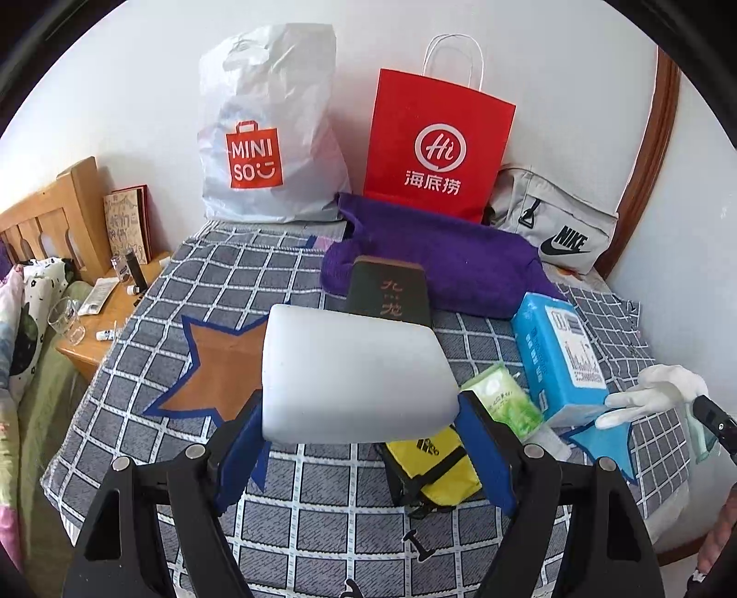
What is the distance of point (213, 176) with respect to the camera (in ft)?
1.17

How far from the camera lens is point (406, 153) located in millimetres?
399

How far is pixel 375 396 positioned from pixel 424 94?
440 millimetres

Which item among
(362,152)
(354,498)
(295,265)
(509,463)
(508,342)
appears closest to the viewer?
(509,463)

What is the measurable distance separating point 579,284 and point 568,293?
0.09m

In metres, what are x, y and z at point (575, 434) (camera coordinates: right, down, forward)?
(0.245, 0.132, 0.240)

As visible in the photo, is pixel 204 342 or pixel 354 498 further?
pixel 204 342

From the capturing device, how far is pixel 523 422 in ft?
0.54

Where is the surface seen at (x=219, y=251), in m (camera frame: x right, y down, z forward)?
(-0.206, -0.098, 0.360)

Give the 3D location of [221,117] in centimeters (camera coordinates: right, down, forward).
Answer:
(-19.8, -28.1, 28.2)

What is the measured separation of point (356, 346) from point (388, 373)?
1.6 cm

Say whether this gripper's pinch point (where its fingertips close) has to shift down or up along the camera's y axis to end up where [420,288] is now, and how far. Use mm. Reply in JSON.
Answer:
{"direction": "up", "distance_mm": 66}

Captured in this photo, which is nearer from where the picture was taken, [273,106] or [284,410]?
[284,410]

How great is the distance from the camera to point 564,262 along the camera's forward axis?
0.49 m

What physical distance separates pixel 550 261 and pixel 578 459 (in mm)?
422

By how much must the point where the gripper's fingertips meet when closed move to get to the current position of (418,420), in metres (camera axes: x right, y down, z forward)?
(0.021, 0.004, -0.028)

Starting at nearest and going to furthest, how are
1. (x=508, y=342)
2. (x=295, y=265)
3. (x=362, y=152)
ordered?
(x=508, y=342) → (x=295, y=265) → (x=362, y=152)

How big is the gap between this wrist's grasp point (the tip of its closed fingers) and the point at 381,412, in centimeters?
3.5

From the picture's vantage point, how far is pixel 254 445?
85mm

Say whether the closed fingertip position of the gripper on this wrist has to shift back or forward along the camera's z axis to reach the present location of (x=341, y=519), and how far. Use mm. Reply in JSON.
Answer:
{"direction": "forward", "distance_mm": 45}

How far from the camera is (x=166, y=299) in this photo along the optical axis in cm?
29.2

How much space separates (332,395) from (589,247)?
65.0 centimetres

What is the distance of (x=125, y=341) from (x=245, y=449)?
277mm

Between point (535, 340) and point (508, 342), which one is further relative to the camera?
point (508, 342)

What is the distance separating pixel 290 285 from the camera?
34.0 cm

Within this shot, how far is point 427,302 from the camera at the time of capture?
0.26 metres

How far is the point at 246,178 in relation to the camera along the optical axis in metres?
0.35
